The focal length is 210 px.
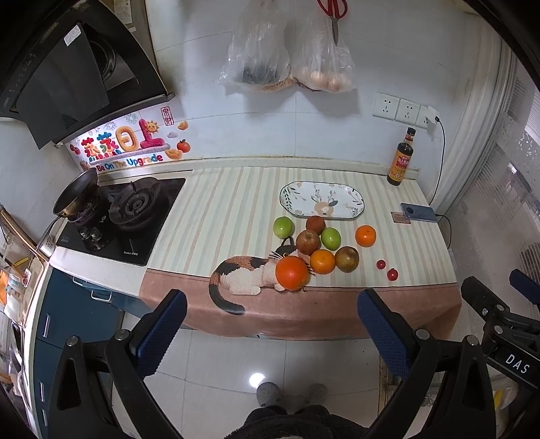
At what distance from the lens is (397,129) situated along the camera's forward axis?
1.893 feet

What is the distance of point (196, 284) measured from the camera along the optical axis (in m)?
0.51

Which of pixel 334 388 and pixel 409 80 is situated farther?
pixel 334 388

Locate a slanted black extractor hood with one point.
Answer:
[68, 78]

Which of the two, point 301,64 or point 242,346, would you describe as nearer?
point 301,64

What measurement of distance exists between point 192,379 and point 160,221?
0.96 metres

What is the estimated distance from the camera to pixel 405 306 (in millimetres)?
432

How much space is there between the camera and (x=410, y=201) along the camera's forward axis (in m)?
0.65

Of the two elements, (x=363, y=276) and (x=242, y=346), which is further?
(x=242, y=346)

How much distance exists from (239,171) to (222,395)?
3.911 feet

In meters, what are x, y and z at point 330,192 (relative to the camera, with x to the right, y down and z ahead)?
(0.202, -0.125, 0.674)

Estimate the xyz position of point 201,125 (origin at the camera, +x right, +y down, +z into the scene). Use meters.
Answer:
(-0.253, -0.378, 0.655)

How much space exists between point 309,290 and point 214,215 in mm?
373

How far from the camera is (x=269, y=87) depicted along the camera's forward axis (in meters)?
0.50

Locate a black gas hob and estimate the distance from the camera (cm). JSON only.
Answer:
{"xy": [125, 216], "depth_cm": 63.7}

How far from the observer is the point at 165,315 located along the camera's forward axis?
87 mm

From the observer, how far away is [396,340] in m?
0.07

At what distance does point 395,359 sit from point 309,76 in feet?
1.87

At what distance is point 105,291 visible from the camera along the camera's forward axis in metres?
0.53

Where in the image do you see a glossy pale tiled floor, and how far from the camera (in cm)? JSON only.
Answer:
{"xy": [236, 365], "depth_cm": 99.4}
